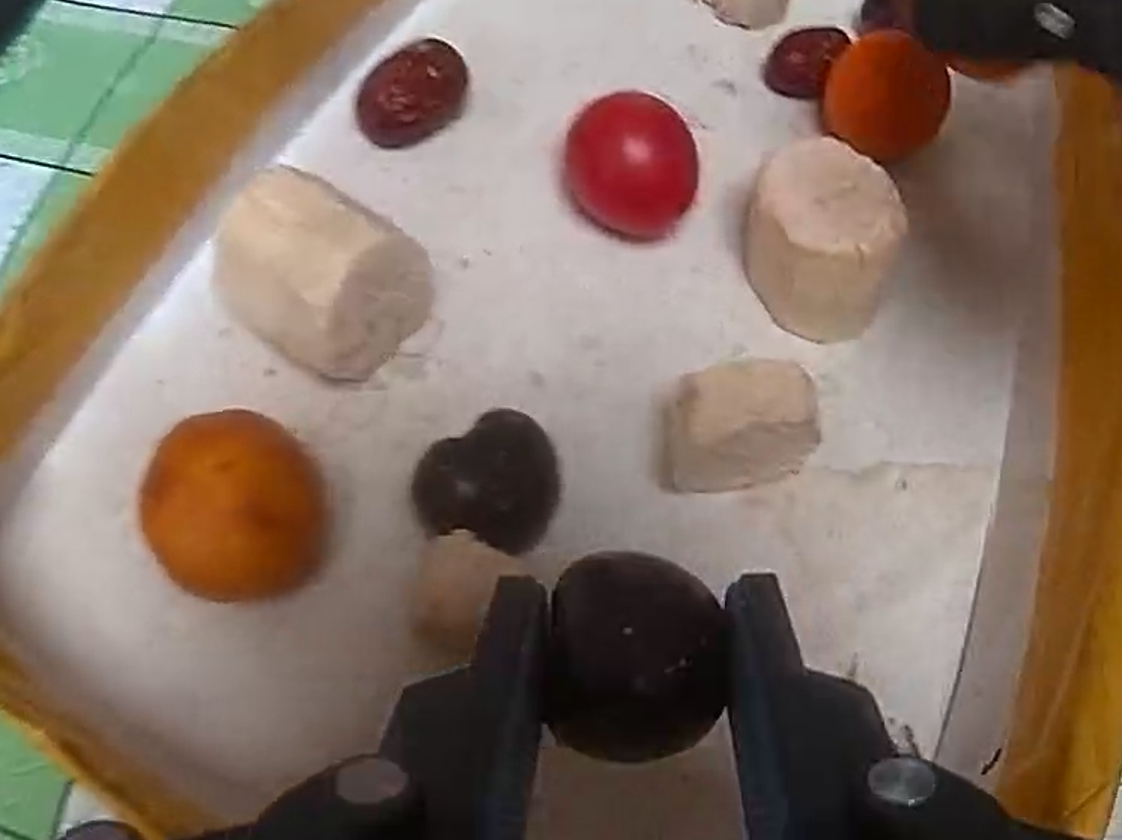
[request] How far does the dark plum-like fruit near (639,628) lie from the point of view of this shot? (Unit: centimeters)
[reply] 10.7
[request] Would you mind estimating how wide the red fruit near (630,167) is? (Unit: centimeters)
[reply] 3.1
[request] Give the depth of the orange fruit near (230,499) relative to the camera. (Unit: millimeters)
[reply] 131
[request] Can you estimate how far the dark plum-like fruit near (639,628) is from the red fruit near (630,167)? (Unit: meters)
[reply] 0.113
